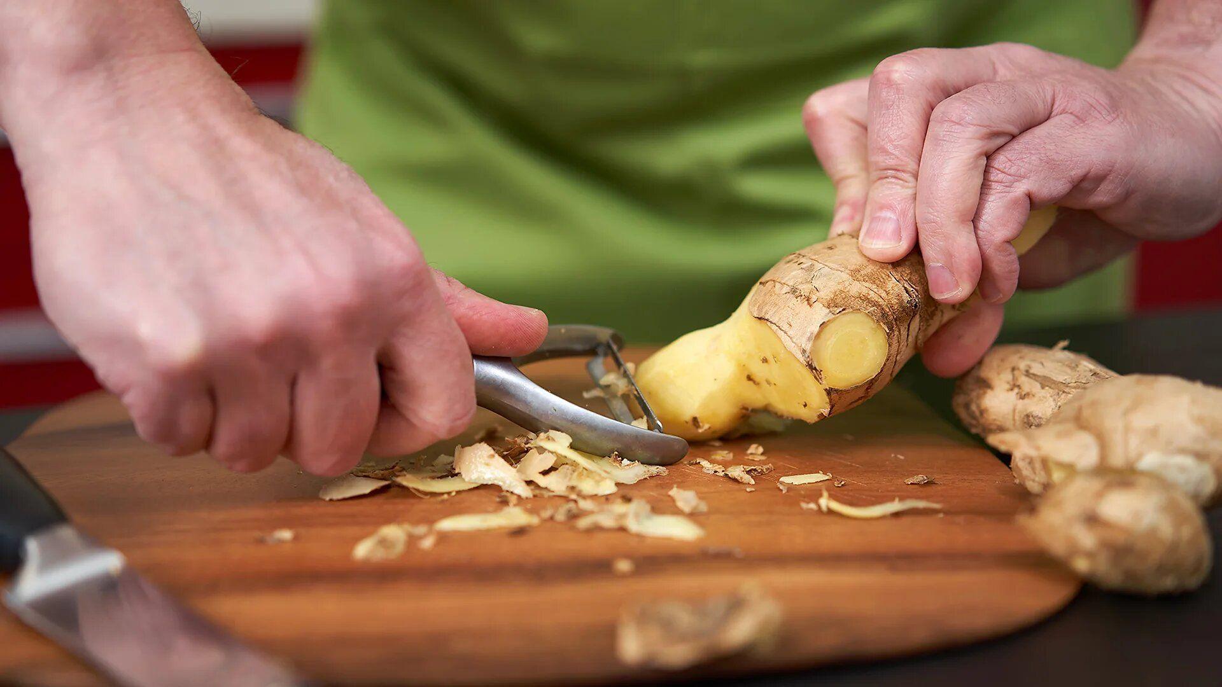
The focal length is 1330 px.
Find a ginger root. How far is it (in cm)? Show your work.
Location: (800, 340)
Opposite edges: (654, 406), (1054, 215)
Size in pixels = √((1054 − 654)² + (406 − 215)²) = 443 px
Real size ≈ 12.5 cm
Depth = focal length × real size ÷ size in pixels = 1330 × 12.5 ÷ 443 = 37.5 cm
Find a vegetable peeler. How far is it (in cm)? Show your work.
Location: (575, 417)
Opposite edges: (474, 356), (687, 446)
Size in pixels = √((687 − 474)² + (446 − 356)²) = 231 px
Real size ≈ 6.3 cm
Depth = focal length × real size ÷ size in pixels = 1330 × 6.3 ÷ 231 = 36.3 cm
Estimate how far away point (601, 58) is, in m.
0.489
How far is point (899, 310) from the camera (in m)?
0.369
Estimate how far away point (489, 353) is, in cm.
36.2
